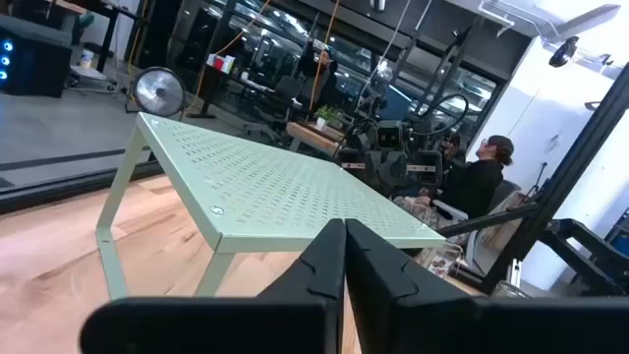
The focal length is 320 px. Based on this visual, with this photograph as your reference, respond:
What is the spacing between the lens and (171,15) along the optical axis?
3.70 metres

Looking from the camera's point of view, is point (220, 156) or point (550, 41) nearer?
point (220, 156)

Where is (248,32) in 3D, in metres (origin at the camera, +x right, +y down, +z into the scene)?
(-0.828, -1.782, 3.825)

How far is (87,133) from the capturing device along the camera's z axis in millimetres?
2554

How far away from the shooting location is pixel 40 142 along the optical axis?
6.945ft

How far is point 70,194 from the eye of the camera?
16.58 inches

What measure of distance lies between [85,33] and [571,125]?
5.50 metres

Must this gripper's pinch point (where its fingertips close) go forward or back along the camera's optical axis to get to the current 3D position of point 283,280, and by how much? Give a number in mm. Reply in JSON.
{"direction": "back", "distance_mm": 45}

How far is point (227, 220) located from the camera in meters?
0.22

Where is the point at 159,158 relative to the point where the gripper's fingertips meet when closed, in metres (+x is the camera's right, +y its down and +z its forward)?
(-0.152, -0.039, 0.176)

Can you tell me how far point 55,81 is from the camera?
2.82 meters

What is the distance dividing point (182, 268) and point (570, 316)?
1.369 ft

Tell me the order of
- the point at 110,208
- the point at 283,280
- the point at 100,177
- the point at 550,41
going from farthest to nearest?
the point at 550,41 → the point at 100,177 → the point at 110,208 → the point at 283,280

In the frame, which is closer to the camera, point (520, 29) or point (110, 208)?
point (110, 208)

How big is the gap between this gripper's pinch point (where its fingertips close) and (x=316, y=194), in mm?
271

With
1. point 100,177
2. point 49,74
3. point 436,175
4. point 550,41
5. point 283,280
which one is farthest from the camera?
point 550,41

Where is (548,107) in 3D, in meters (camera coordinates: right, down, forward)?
(2.622, -0.824, 3.557)

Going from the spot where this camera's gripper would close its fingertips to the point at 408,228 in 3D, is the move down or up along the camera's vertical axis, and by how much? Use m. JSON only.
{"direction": "down", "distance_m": 0.042}

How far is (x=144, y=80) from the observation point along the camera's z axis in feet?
11.33

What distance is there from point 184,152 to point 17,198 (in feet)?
0.75

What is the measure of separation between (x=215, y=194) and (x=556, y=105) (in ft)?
14.36

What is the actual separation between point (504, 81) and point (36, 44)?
467.4cm

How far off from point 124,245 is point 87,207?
89 millimetres

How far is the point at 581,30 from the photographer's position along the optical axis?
3264 millimetres

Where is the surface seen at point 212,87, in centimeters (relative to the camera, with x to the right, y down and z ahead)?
(-128.4, -115.6, 392.3)

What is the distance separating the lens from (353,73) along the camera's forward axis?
12.728ft
